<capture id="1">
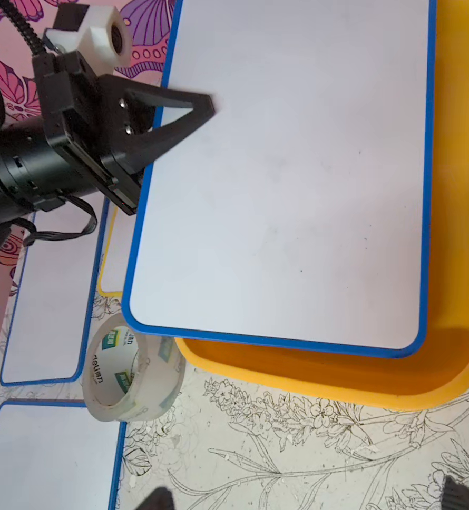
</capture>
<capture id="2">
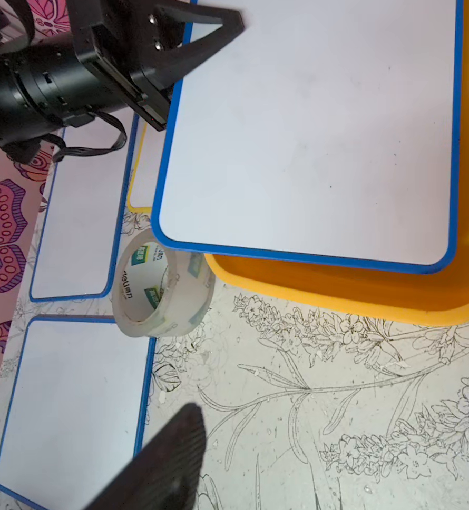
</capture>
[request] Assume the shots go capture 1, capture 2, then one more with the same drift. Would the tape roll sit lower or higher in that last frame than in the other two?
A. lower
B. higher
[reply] B.
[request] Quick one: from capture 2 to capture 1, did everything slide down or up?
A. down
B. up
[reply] A.
